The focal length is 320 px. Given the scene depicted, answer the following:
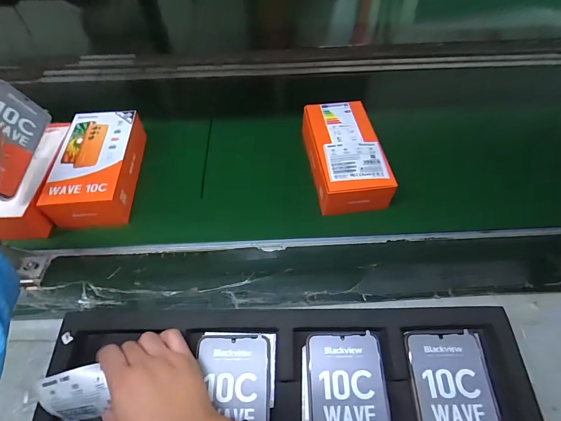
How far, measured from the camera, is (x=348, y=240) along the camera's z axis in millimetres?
458

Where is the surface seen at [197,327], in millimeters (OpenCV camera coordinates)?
(-91, 130, 353)

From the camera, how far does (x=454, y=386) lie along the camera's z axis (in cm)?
32.7

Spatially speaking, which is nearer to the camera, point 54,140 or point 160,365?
point 160,365

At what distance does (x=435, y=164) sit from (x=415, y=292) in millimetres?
925

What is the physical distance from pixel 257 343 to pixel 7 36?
163.6 cm

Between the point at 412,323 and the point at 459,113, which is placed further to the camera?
the point at 459,113

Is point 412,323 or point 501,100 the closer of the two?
point 412,323

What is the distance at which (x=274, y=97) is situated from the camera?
50.63 inches

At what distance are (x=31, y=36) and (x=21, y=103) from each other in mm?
1183

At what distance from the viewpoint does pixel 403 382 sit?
1.088 feet

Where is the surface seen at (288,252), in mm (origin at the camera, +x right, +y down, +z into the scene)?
(10, 57, 435)

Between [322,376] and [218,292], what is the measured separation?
158 mm

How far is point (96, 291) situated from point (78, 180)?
158 millimetres

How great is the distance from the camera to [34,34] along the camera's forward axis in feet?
4.285

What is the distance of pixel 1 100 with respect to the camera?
17.57 inches

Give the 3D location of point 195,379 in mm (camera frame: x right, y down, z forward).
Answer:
(-78, 156, 295)

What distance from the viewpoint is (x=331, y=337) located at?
35.2 cm

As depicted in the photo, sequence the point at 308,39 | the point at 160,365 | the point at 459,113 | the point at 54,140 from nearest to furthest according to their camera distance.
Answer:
the point at 160,365 → the point at 54,140 → the point at 459,113 → the point at 308,39

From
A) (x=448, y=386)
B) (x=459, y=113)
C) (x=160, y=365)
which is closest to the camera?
(x=160, y=365)

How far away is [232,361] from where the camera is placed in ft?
1.115

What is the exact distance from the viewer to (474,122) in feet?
3.699

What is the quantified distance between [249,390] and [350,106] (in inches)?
17.52
